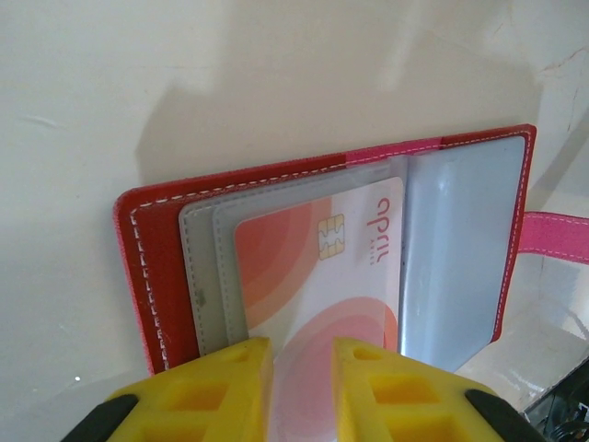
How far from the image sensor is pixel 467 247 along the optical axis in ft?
0.427

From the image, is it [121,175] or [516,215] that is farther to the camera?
[516,215]

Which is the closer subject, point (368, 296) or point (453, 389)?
point (453, 389)

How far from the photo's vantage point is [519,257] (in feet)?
0.600

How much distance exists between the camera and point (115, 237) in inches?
2.90

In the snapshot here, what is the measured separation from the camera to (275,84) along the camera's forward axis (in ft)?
0.276

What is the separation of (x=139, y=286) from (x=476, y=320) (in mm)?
136

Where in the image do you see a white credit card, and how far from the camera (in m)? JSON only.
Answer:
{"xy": [313, 277], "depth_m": 0.095}

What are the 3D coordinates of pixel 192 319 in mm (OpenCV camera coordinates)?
(-23, 22, 81)

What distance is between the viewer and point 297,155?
0.093 m

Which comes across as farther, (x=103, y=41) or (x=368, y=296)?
(x=368, y=296)

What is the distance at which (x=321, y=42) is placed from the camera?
88 millimetres

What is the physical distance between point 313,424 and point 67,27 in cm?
11.6

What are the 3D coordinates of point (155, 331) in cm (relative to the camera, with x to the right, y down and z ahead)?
(-3.0, 2.4, 7.8)

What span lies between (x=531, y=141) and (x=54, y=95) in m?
0.165

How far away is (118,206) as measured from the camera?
0.070 metres

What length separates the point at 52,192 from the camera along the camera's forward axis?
0.216 ft
